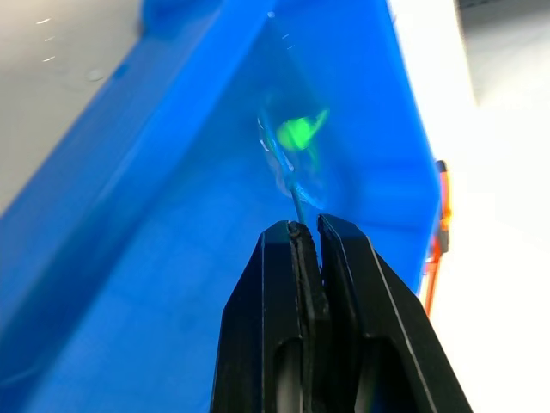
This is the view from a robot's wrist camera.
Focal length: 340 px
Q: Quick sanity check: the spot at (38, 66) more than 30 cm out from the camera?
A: no
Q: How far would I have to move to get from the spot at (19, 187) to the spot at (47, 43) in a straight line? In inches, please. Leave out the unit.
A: 2.3
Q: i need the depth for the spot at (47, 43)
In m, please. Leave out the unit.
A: 0.131
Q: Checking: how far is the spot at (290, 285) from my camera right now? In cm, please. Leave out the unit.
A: 6.4
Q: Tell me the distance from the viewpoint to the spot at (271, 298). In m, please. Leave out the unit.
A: 0.061
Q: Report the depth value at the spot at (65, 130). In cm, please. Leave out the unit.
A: 13.8
